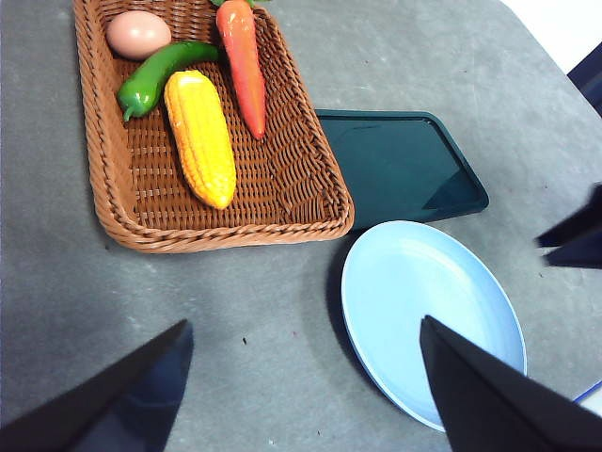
- Does a rightward nudge carry the green pepper at <138, 94> away from the centre or toward the centre of the image?
- Toward the centre.
- If a divider were set up midway between the green pepper at <138, 94> and the carrot, which compartment would the green pepper at <138, 94> end up in, from the camera's view: left or right?
- Left.
- Using clock directions with 12 straight ahead, is the corn nearer 3 o'clock or 9 o'clock for someone in front of the camera facing it?
- 3 o'clock.
- Imagine arms parked at each side of the frame. Which arm, left or right, would need to stretch more to reach the corn?
- Right.
- With x growing to the right, is centre_x minus the egg at <136, 33>'s x greater than zero?
- Yes.
- If a cloth is pulled across the picture starting from the right edge, which gets covered first: the egg at <136, 33> or the carrot?
- The carrot.
